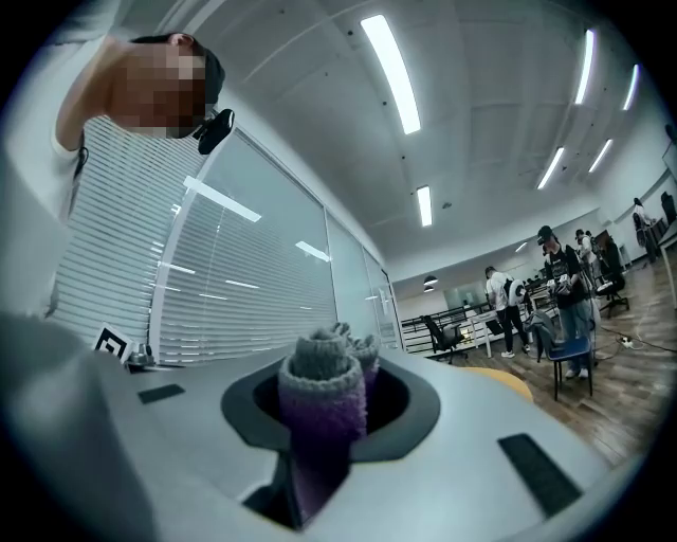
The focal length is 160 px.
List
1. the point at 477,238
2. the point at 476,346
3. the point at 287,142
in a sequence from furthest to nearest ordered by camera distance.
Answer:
the point at 477,238 → the point at 476,346 → the point at 287,142

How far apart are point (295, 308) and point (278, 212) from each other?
640mm

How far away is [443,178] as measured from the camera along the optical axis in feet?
9.46

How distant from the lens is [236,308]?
1.943 feet

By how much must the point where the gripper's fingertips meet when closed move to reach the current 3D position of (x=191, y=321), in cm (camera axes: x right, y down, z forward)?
(-48.7, 13.8, 31.5)

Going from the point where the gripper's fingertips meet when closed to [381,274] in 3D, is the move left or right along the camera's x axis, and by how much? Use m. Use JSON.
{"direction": "right", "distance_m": 0.998}

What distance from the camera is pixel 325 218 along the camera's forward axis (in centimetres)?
161.7

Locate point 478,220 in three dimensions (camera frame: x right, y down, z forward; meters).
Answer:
(3.905, -1.234, 3.427)

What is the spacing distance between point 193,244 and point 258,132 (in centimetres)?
119.8

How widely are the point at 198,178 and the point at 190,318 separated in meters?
0.60

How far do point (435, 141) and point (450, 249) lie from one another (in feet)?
8.79

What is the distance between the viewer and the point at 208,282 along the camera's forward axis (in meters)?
0.52

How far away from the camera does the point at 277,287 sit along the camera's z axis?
2.726 ft

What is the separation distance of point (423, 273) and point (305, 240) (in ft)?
12.35

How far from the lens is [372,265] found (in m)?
2.93

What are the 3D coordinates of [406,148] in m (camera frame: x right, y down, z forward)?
(1.244, -2.058, 2.304)

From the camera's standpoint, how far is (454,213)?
3785 millimetres

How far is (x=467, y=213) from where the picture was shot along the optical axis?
360.5 centimetres

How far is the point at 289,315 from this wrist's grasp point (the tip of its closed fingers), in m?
0.81

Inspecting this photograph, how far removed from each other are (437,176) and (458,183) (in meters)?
0.72

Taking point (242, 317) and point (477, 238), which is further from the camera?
point (477, 238)

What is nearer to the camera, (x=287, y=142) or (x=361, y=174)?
(x=287, y=142)

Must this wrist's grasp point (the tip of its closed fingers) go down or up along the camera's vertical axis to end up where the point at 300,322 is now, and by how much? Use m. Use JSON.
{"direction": "down", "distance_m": 0.283}

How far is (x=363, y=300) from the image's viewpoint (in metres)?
1.90

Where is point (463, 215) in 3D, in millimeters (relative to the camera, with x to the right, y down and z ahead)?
(3563, -1403, 3646)

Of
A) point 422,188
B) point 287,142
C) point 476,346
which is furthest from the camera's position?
point 476,346

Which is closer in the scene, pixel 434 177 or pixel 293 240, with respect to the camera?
pixel 293 240
